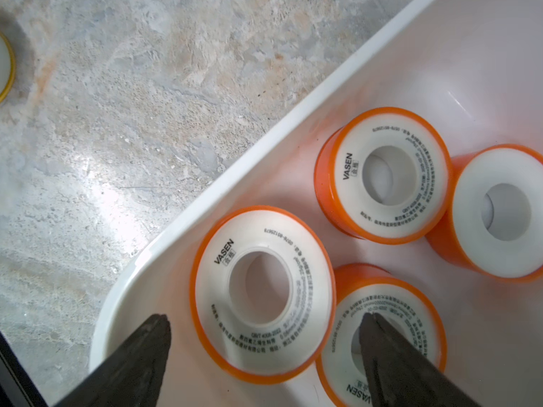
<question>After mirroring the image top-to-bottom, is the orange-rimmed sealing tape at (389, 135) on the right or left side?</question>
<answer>right</answer>
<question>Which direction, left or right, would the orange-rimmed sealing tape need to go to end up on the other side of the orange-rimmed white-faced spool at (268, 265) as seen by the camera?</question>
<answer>left</answer>
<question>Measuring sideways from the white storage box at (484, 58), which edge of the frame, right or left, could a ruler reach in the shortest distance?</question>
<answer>right</answer>
